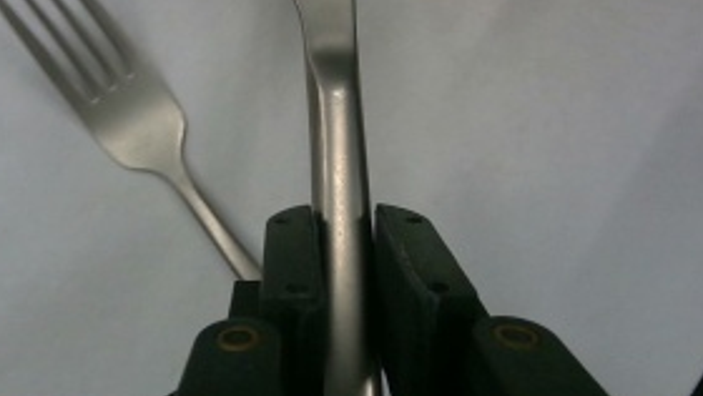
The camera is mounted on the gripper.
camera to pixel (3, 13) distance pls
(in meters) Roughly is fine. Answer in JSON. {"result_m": 0.14}
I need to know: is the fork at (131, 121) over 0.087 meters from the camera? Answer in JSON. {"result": true}
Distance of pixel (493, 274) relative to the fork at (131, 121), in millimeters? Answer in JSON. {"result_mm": 108}
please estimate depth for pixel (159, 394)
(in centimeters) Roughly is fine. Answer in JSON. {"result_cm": 14}
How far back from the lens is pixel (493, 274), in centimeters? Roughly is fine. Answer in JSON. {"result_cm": 15}
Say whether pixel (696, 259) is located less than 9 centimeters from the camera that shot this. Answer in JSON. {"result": false}
